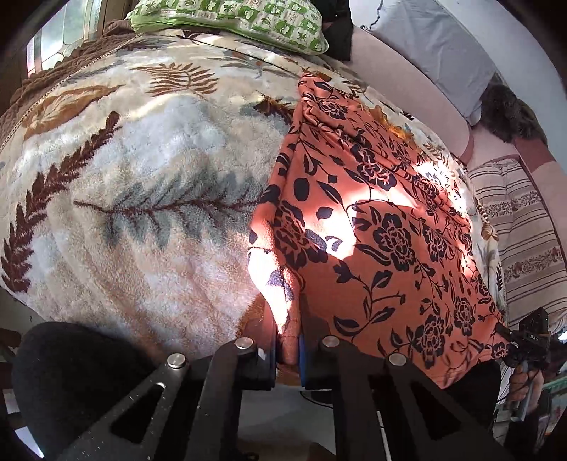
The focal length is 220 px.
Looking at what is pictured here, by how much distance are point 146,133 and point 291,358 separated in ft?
0.70

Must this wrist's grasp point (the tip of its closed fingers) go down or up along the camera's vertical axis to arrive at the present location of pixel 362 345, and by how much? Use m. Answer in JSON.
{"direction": "down", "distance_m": 0.054}

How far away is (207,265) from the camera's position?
14.3 cm

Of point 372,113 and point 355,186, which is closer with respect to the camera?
point 355,186

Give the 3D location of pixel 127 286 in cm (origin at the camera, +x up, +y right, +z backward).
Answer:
(-2.8, -10.3, -11.6)

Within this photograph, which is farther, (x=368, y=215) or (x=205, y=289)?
(x=368, y=215)

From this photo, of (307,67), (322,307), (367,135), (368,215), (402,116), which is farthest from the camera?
(402,116)

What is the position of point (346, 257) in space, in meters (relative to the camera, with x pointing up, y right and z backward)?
(-0.012, 0.057, -0.191)

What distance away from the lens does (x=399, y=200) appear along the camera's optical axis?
27.6cm

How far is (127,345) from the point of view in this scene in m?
0.11

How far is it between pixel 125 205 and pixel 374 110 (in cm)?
51.2

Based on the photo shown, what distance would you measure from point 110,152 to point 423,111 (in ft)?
2.79

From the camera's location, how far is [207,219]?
0.15 metres

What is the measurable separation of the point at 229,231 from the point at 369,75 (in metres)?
0.68

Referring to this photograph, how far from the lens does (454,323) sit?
0.23 meters

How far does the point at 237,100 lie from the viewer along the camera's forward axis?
0.23 meters

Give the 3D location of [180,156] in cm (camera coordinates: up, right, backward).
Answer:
(7.2, -8.5, -15.6)

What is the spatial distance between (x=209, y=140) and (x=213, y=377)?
18.7cm

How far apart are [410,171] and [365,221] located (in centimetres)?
19.6

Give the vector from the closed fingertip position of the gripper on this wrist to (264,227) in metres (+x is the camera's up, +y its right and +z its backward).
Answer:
(0.045, -0.011, -0.009)

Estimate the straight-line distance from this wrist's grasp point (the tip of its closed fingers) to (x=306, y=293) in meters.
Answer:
0.04

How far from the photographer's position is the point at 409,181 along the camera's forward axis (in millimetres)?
316

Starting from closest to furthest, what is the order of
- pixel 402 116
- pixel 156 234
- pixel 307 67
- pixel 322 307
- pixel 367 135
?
pixel 156 234, pixel 322 307, pixel 367 135, pixel 307 67, pixel 402 116

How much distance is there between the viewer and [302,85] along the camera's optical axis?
31.0 centimetres

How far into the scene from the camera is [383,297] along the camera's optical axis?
19.3 centimetres

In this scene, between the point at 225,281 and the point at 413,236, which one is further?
the point at 413,236

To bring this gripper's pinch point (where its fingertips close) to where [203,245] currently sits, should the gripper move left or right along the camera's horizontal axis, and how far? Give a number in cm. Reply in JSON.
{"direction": "left", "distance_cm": 5.5}
